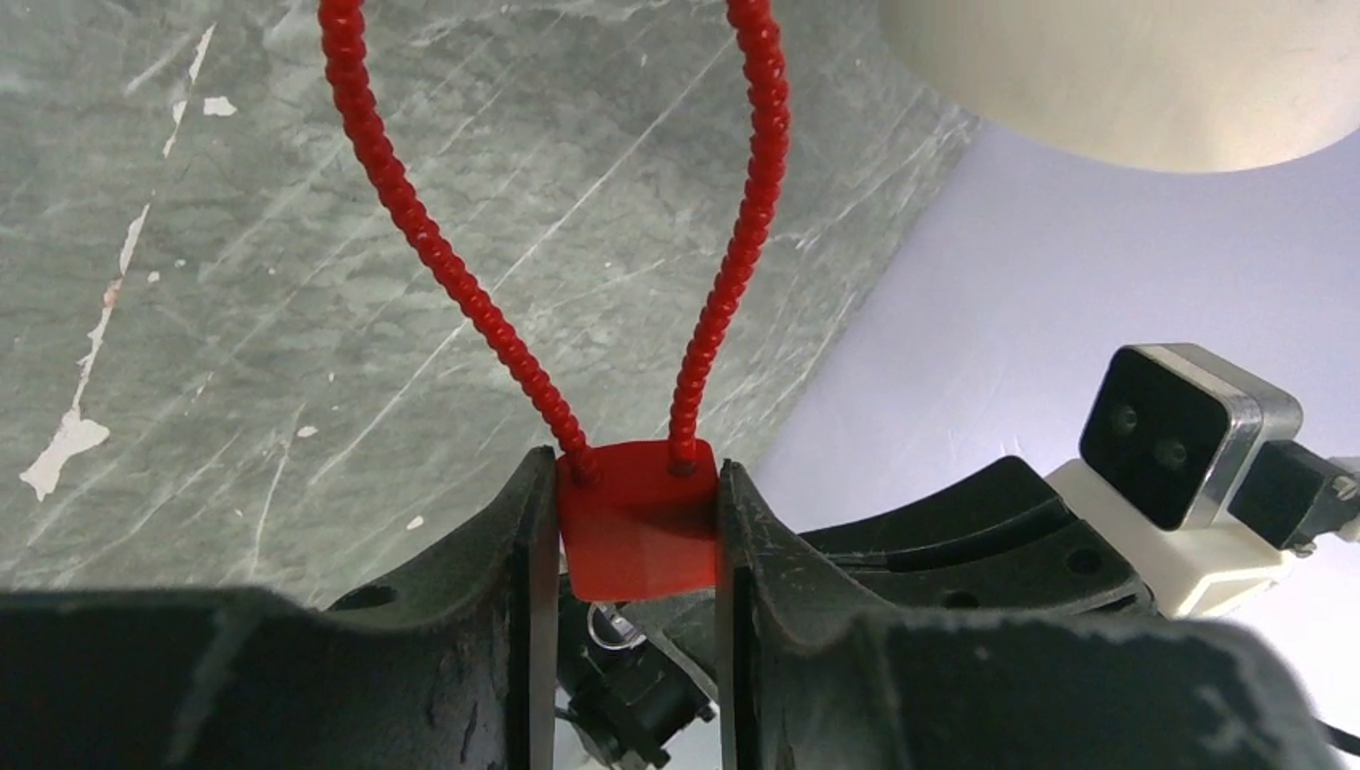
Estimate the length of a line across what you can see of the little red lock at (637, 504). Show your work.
Physical size ≈ 3.5 cm
Endpoints: (637, 441), (637, 599)
Size in pixels = 599 − 441 = 158 px
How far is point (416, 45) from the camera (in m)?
0.243
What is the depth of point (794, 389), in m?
0.700
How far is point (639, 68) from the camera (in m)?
0.321
